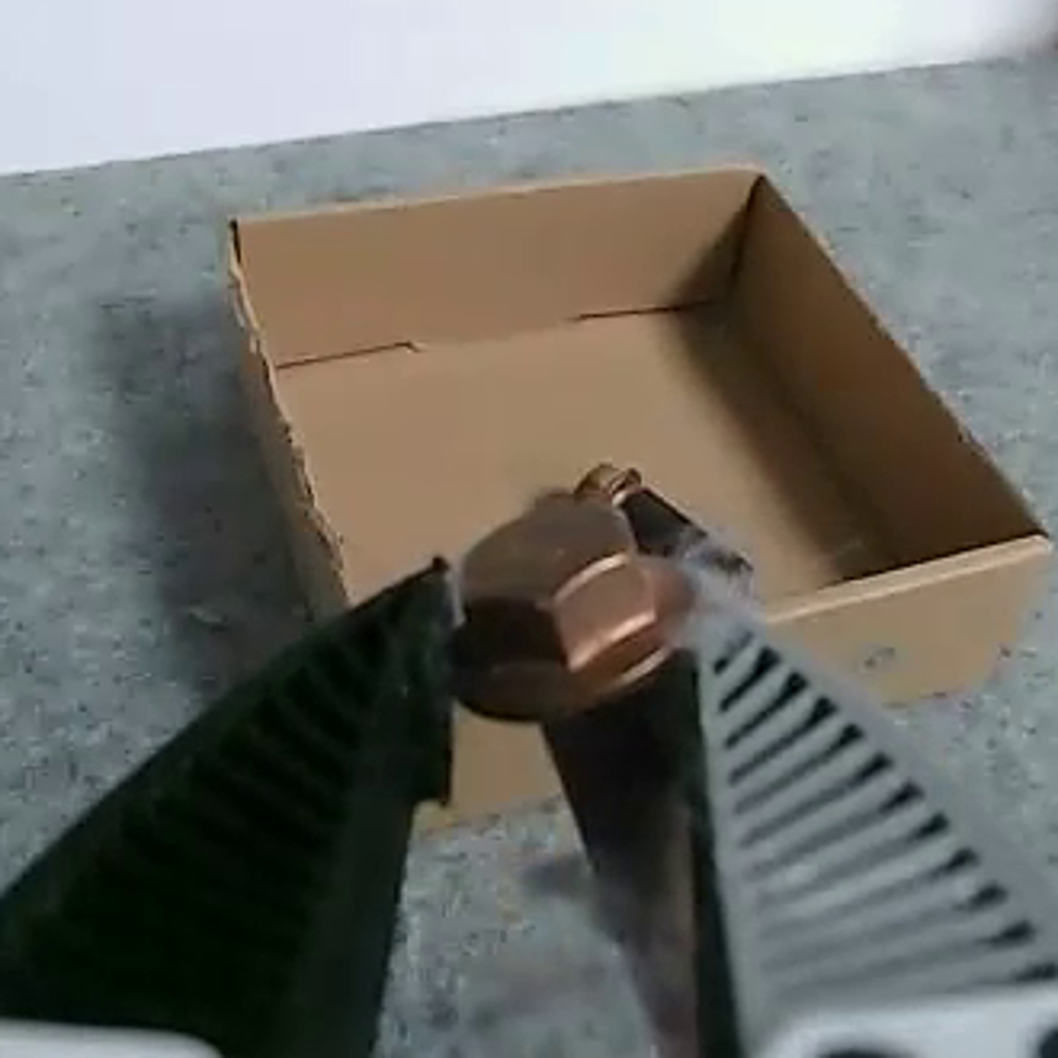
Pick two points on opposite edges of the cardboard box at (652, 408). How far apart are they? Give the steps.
True span ≈ 17.7 cm
Endpoints: (243, 346), (988, 460)
Apparent span = √((988 - 243)² + (460 - 346)²) = 754 px
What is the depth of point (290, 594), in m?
0.341
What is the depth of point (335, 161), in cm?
47.5
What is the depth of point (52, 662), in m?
0.319
